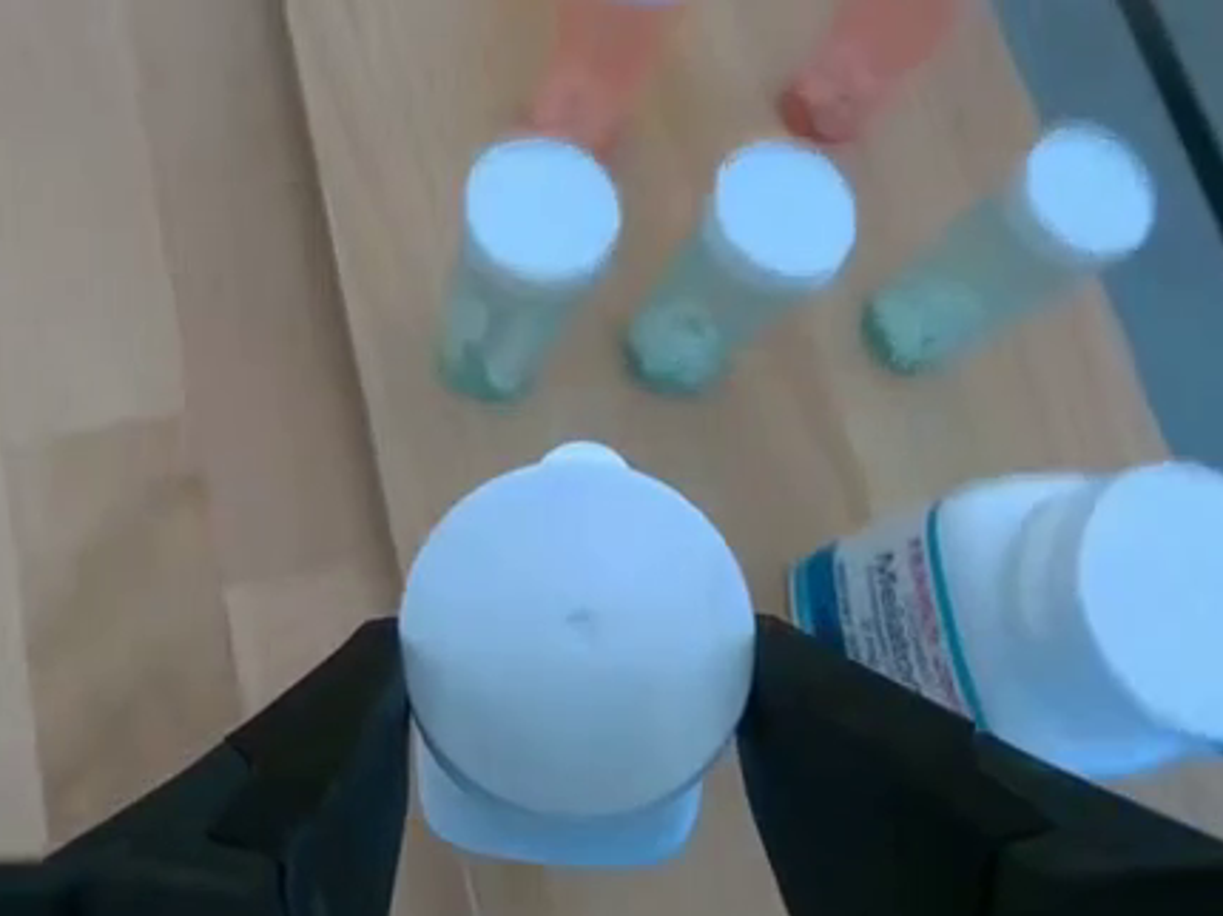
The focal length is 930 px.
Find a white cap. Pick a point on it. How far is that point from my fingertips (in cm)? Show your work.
Where the fingertips would meet: pixel (583, 670), depth ≈ 10.9 cm
White cap: pixel (777, 229), depth ≈ 15.7 cm
Forward = object depth - fingertip depth = 15.7 - 10.9 = 4.8 cm
Right of the fingertips ≈ 3.8 cm
Down from the fingertips ≈ -6.7 cm
Straight-line distance = √(forward² + right² + down²) = √(4.8² + 3.8² + (-6.7)²) = 9.1 cm
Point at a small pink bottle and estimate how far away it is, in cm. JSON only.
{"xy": [880, 52], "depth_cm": 21.0}
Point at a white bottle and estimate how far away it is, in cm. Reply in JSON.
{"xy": [575, 624], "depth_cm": 10.1}
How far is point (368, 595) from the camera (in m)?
0.239
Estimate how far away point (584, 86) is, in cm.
20.9
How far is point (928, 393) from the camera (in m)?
0.225
